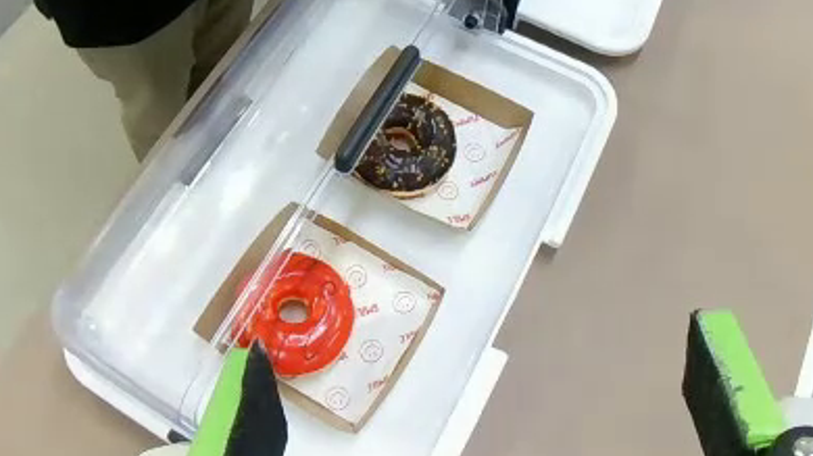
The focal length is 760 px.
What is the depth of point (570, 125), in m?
0.722
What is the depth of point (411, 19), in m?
0.758
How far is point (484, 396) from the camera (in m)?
0.556
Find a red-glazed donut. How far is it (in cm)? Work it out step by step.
Pixel: (301, 348)
Opposite edges: (259, 301), (348, 337)
Size in the image = √((348 - 259)² + (337 - 301)²) = 96 px
Real size ≈ 7.4 cm
Depth = focal length · real size / size in the image = 760 · 7.4 / 96 = 58.6 cm
